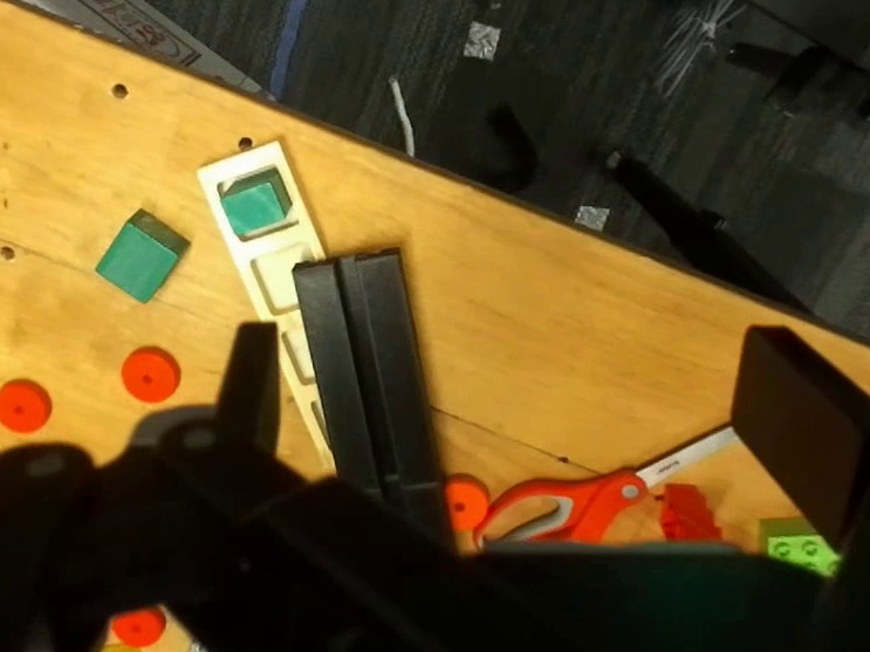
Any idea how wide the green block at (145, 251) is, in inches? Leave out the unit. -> 1.5
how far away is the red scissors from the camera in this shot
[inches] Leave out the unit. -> 22.1
